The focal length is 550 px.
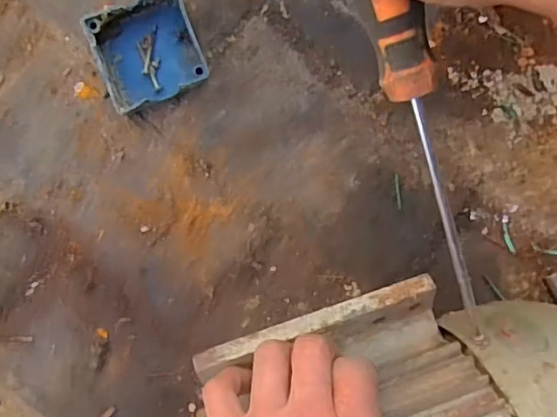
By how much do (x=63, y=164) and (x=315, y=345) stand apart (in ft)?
0.829

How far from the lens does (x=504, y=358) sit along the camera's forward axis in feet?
1.026

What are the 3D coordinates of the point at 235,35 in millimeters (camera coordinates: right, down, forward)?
(-35, -139, 438)

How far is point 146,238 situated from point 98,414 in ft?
0.503

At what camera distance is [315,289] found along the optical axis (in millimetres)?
468

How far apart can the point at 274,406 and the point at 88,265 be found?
0.223 metres

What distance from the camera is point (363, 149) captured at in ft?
1.522

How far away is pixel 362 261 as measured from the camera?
472 mm

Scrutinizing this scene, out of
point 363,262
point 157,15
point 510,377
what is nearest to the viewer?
point 510,377

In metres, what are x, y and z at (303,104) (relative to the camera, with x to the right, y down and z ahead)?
(0.020, -0.085, 0.452)

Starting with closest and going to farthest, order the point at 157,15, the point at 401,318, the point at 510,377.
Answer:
1. the point at 510,377
2. the point at 401,318
3. the point at 157,15

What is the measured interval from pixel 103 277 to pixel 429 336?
25.3 centimetres

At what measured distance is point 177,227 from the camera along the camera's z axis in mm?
443

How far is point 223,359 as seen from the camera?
325 mm

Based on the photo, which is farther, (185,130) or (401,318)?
(185,130)

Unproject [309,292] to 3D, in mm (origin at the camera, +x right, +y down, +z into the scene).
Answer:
(25, 71, 468)

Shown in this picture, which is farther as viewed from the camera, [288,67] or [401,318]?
[288,67]

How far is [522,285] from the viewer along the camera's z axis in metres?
0.497

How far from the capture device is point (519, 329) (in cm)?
32.8

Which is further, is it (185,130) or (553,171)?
(553,171)

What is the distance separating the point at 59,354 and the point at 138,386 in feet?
0.227

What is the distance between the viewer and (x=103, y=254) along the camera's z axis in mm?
436

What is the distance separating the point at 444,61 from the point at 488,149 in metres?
0.084
